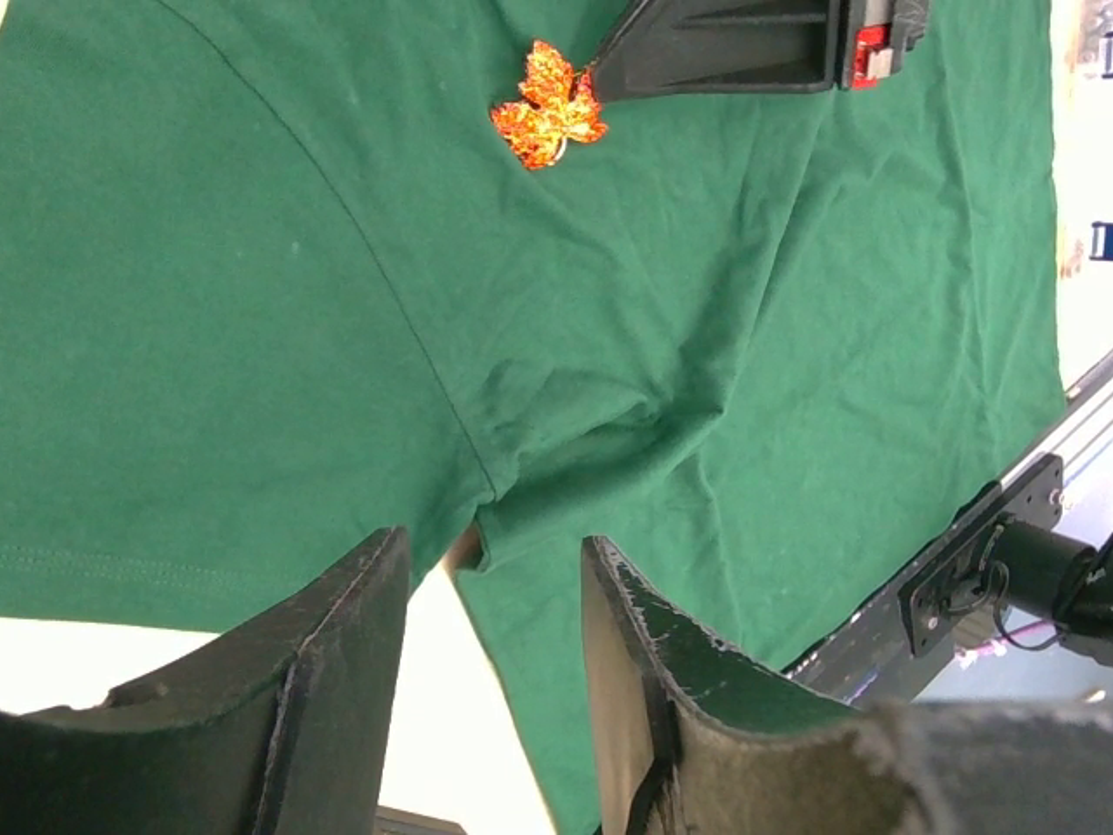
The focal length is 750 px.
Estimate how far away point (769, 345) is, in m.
0.388
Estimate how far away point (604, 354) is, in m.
0.331
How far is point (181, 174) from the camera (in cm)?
22.8
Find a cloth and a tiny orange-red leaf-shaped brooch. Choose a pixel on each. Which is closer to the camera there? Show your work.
Cloth: at (268, 331), depth ≈ 25.4 cm
Tiny orange-red leaf-shaped brooch: at (560, 112), depth ≈ 28.1 cm
Comparison: 25.4 < 28.1
Closer to the camera: cloth
